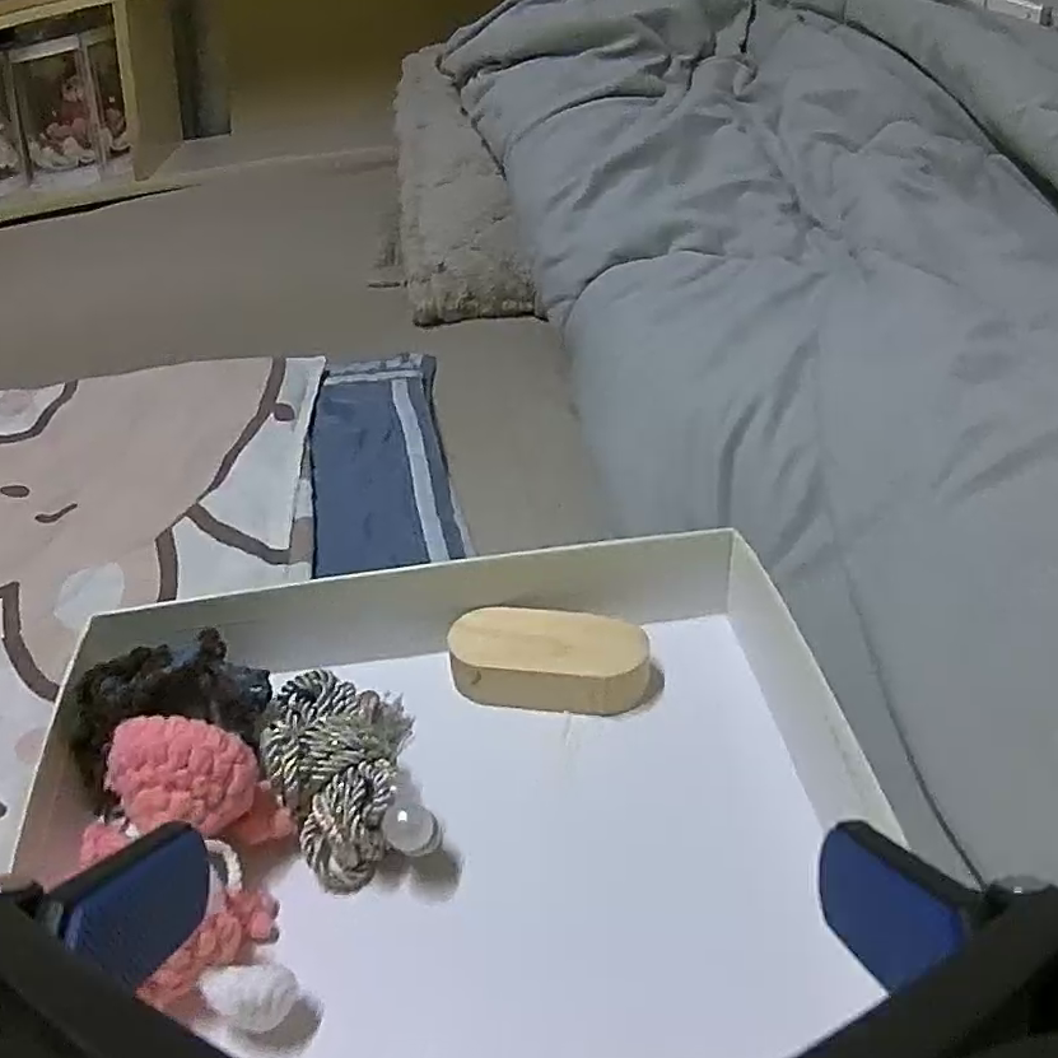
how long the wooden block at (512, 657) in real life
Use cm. 9.2 cm
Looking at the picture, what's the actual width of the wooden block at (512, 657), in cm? 4.6 cm
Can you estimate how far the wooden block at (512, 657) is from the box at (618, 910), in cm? 12.7 cm
